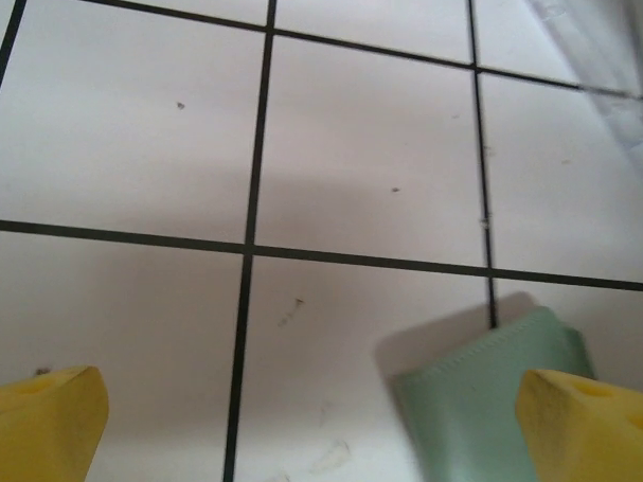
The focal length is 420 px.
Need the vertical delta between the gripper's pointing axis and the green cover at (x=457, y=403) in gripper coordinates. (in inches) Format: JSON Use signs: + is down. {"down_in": 2.1}
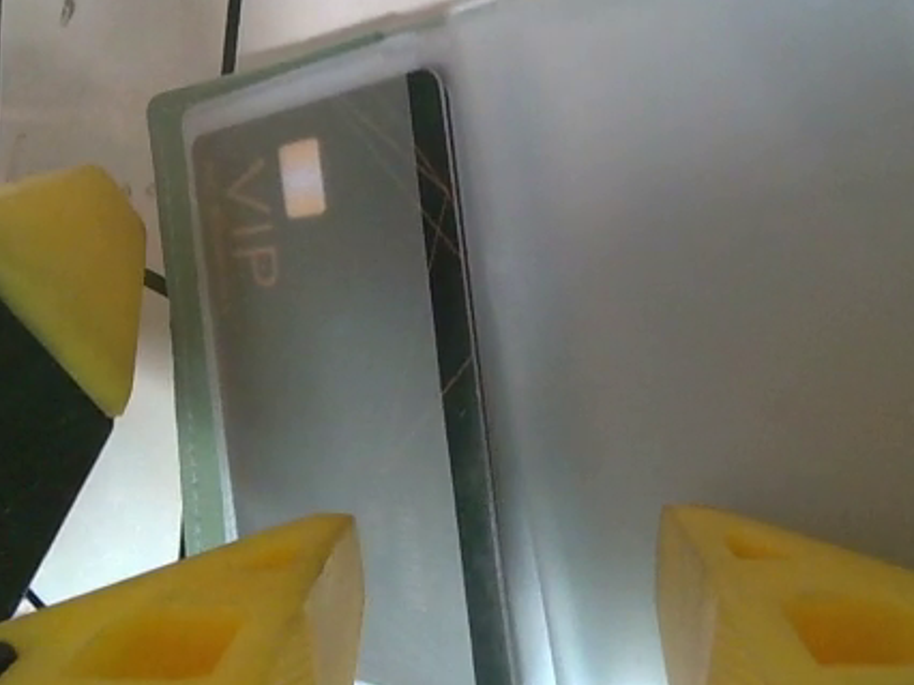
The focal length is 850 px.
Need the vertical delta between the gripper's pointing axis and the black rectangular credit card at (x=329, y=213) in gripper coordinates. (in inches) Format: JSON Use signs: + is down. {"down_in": -0.7}
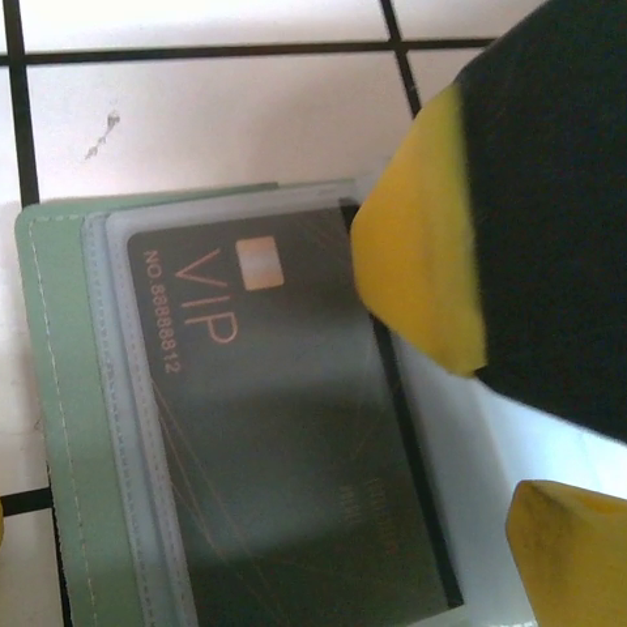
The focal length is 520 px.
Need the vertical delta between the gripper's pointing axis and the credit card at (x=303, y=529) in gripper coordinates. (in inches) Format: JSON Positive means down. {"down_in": 0.3}
